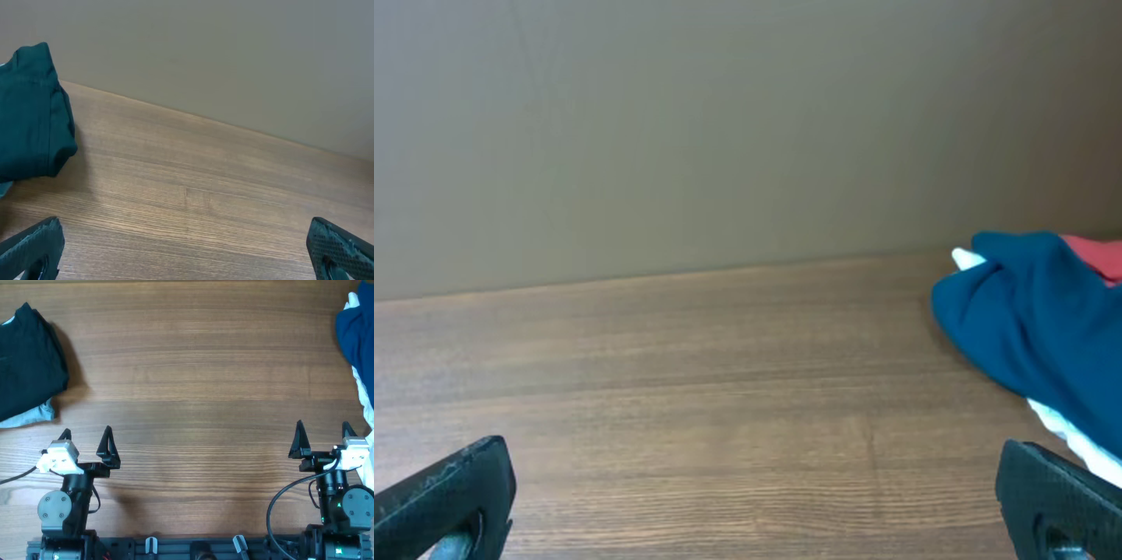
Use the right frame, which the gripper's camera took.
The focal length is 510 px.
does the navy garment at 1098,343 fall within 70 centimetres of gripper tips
Yes

